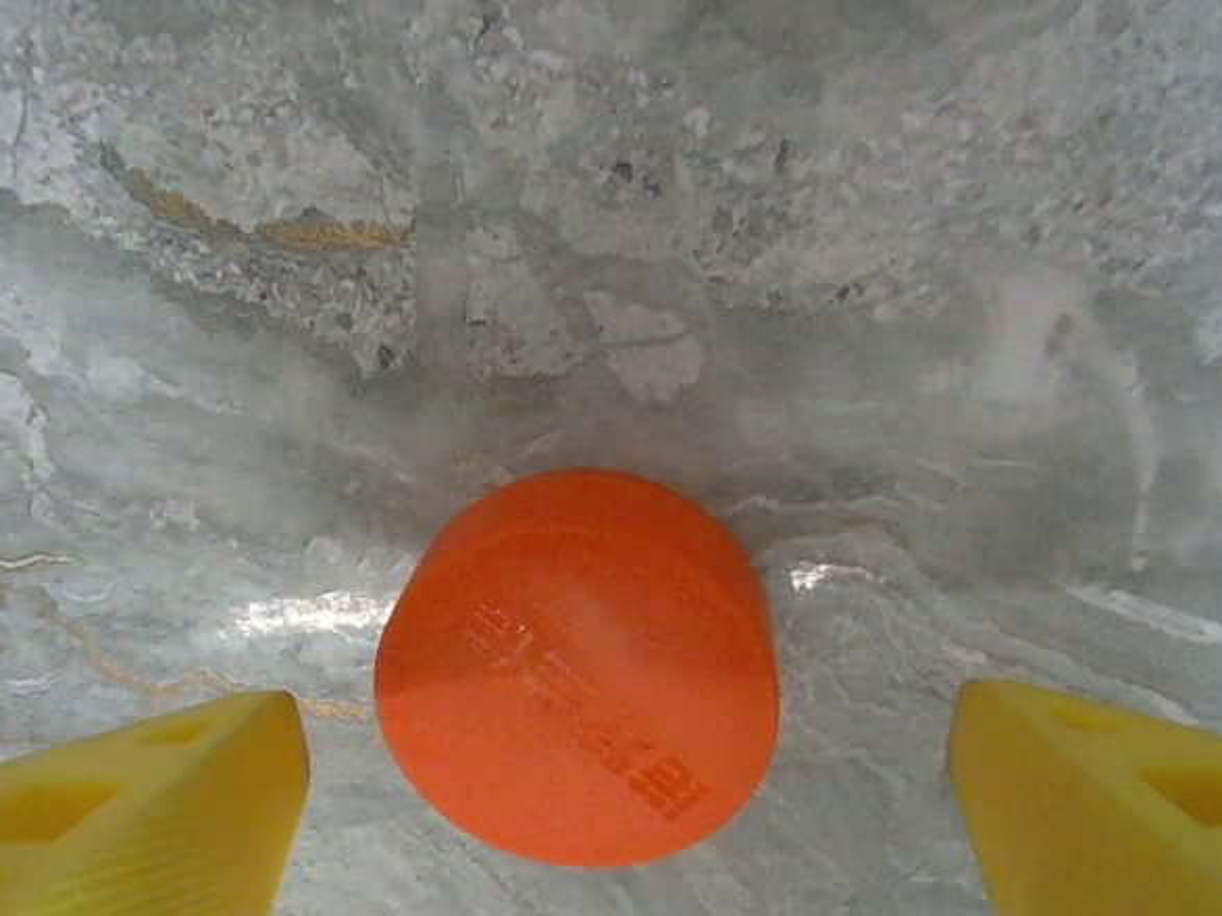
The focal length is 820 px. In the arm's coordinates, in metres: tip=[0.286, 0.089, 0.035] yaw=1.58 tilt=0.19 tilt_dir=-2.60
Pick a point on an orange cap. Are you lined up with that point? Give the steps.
Orange cap: at (577, 675)
Going straight down, the gripper lands at: (631, 702)
Gap right in the picture: about -0.006 m
Gap up in the picture: about 0.004 m
Picture right, in the arm's axes = (cos(yaw), sin(yaw)) = (cos(1.58), sin(1.58)) = (-0.009, 1.000)
Picture up, in the arm's axes = (-sin(yaw), cos(yaw)) = (-1.000, -0.009)
Move = gap right * picture right + gap up * picture up = -0.006 * (-0.009, 1.000) + 0.004 * (-1.000, -0.009) = (-0.004, -0.006) m
Goal = tip + move = (0.286, 0.089) + (-0.004, -0.006) = (0.282, 0.083) m
Length of the move = sqrt((-0.004)^2 + (-0.006)^2) = 0.007 m
Lined up (within 0.02 m)? 0.007 < 0.02, so yes
